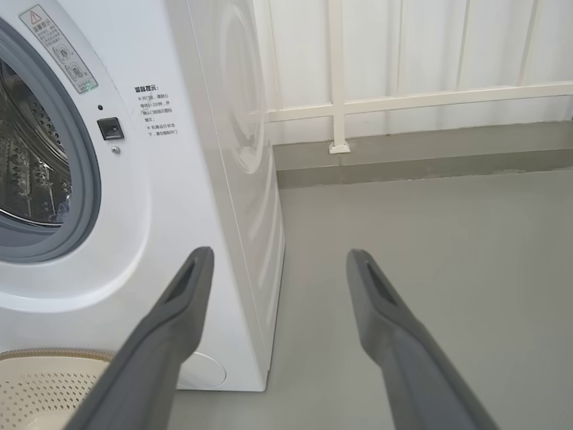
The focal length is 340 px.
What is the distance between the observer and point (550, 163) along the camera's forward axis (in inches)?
38.16

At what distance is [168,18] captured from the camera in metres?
0.253

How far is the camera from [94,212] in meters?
0.383

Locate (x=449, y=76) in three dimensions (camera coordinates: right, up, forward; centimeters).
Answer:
(49.1, 41.4, 99.3)

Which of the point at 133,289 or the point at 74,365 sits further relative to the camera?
the point at 74,365

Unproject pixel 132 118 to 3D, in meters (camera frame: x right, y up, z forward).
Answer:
(-0.141, 0.089, 0.298)

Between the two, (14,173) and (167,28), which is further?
(14,173)

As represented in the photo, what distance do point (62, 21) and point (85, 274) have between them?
306 millimetres

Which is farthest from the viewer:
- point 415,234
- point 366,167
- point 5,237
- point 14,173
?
point 366,167

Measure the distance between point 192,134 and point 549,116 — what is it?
1.259 m

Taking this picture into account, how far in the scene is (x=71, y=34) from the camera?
0.903 feet

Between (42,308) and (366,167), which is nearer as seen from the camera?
(42,308)

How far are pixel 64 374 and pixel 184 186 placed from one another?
0.411 meters

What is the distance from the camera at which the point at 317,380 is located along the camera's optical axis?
1.810 feet

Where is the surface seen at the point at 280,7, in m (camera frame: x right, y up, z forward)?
(-0.013, 0.573, 0.895)

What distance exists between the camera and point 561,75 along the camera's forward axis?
985mm

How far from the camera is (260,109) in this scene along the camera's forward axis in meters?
0.570

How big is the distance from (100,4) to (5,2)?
0.101 metres

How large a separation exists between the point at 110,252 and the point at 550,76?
49.35 inches

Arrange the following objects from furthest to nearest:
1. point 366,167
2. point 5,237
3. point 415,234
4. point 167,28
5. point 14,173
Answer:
point 366,167
point 415,234
point 14,173
point 5,237
point 167,28

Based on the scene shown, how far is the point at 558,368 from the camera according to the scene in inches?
20.17

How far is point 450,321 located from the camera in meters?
0.611

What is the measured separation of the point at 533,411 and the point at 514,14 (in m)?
0.973
